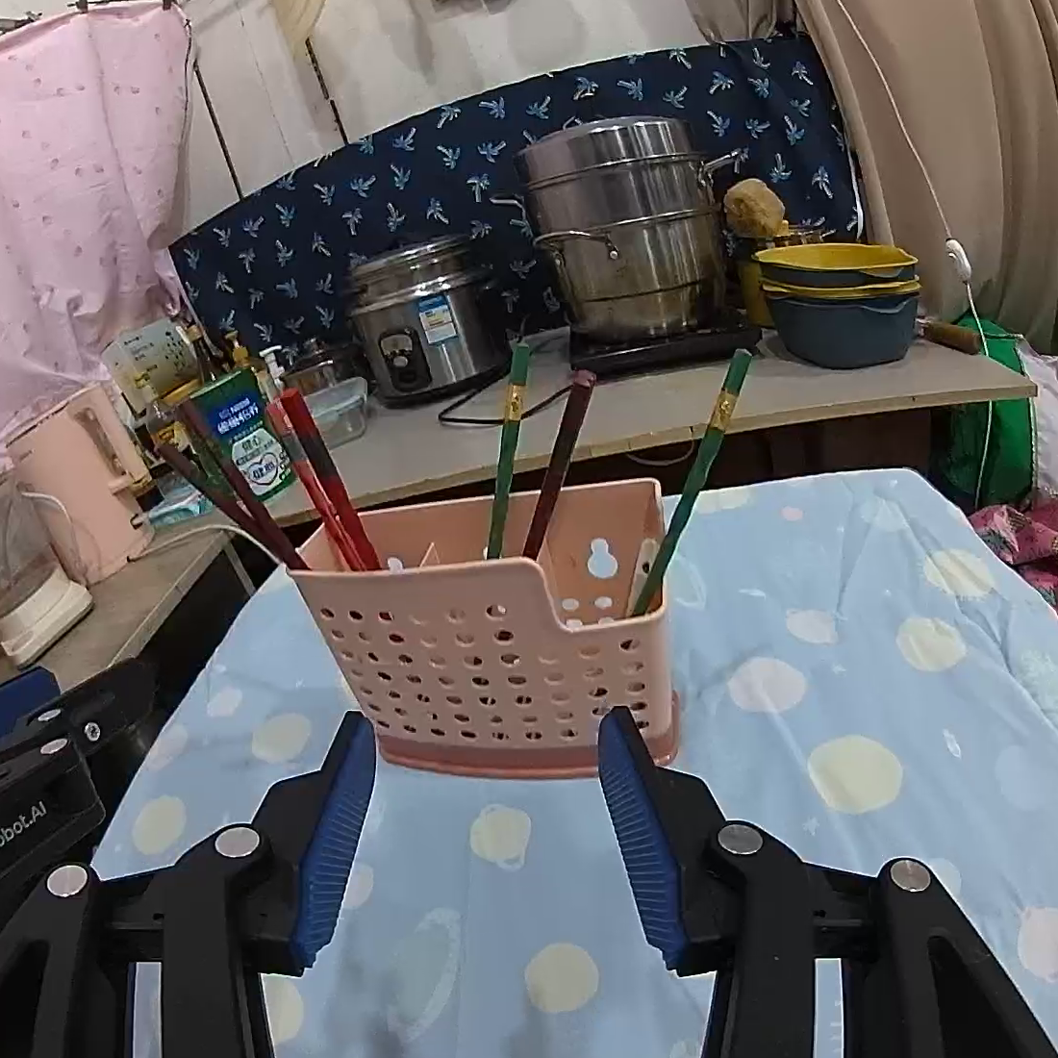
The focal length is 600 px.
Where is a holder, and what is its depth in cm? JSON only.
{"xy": [480, 668], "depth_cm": 29.1}
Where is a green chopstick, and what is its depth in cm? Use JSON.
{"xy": [742, 356], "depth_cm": 23.7}
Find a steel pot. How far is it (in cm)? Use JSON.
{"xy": [618, 195], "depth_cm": 64.9}
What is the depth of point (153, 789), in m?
0.390
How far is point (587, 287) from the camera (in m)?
0.757
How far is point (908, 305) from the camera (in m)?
0.559
